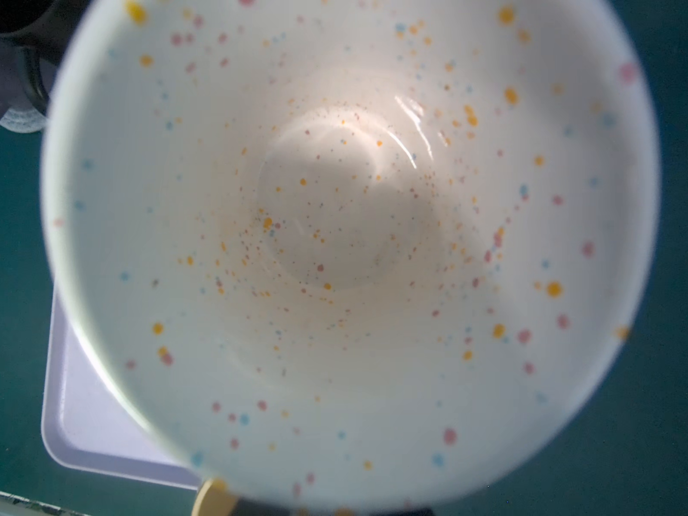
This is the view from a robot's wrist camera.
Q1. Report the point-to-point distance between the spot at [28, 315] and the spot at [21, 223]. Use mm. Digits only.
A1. 88

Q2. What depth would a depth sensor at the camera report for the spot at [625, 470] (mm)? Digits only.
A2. 258

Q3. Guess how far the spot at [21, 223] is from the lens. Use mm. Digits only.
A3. 271

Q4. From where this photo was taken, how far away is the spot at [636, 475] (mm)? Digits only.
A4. 258

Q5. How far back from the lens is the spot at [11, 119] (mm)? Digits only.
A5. 264

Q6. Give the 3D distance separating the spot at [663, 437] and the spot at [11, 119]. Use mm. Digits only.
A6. 648

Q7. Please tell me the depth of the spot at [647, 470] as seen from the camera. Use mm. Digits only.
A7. 257

